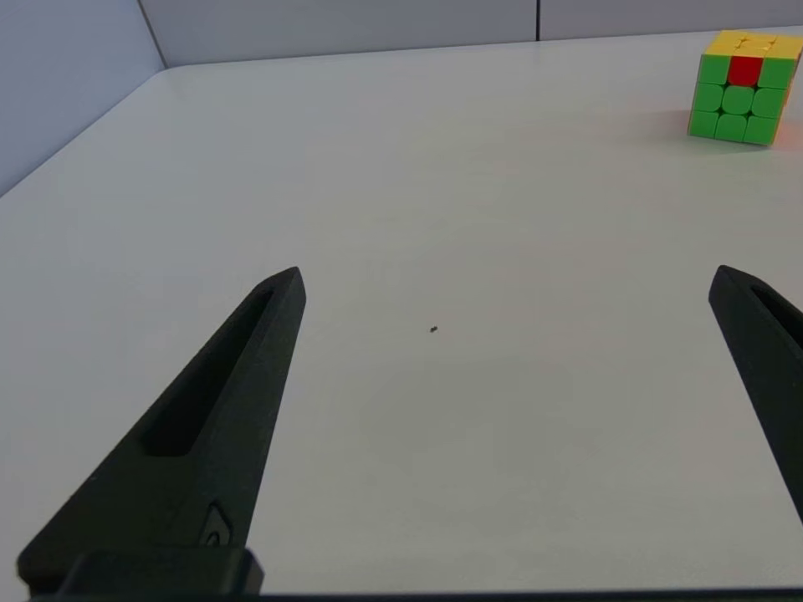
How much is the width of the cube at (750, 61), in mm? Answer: 57mm
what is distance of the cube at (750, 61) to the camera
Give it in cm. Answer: 33.9cm
